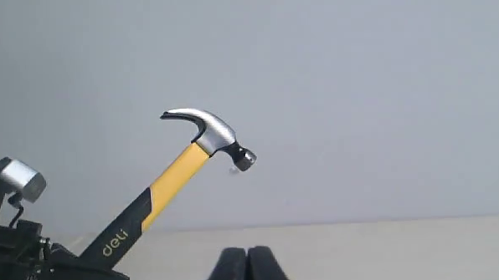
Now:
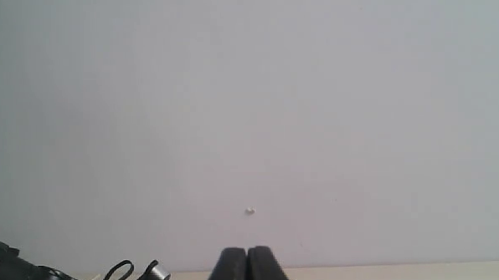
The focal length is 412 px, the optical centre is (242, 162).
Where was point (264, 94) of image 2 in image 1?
[245, 48]
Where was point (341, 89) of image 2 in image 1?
[328, 42]
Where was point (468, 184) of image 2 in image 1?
[459, 141]
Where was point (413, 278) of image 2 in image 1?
[399, 236]
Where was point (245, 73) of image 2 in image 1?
[224, 24]
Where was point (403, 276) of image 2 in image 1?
[390, 234]
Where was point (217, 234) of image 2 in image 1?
[200, 194]
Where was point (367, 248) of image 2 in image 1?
[354, 206]
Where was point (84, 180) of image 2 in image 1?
[55, 141]
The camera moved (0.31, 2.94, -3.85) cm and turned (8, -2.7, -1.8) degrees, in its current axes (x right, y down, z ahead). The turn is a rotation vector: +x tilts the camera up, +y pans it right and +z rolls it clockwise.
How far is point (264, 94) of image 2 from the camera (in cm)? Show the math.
Same point in image 1: (245, 48)
Lens distortion: small
Corrected for the turn = (245, 48) rotated by (-8, 2.7, 1.8) degrees = (267, 108)
Shift in y = 108 - 94 = 14 px
Pixels from centre = 108 - 162 = -54 px
Depth = (focal length · move down - pixels from centre · move ahead) / shift = (412 · 2.94 - (-54) · (-3.85)) / 14 = (1211.28 - 207.9) / 14 = 1003.38 / 14 = 71.7 cm
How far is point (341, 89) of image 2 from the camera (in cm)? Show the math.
Same point in image 1: (328, 42)
Lens distortion: small
Corrected for the turn = (328, 42) rotated by (-8, 2.7, 1.8) degrees = (348, 104)
Shift in y = 104 - 89 = 15 px
Pixels from centre = 104 - 162 = -58 px
Depth = (focal length · move down - pixels from centre · move ahead) / shift = (412 · 2.94 - (-58) · (-3.85)) / 15 = (1211.28 - 223.3) / 15 = 987.98 / 15 = 65.9 cm
